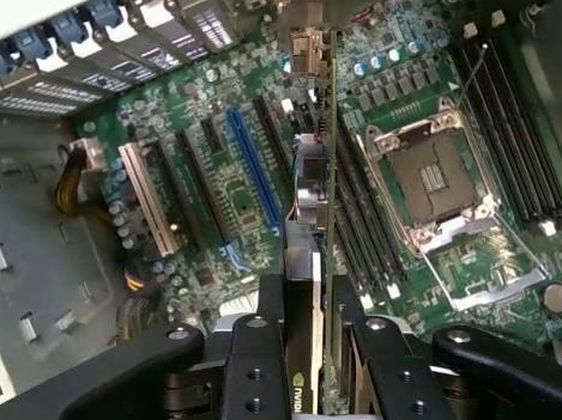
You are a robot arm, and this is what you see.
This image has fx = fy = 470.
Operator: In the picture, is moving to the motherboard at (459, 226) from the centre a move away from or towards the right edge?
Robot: towards
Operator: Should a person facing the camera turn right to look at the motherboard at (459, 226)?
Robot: no
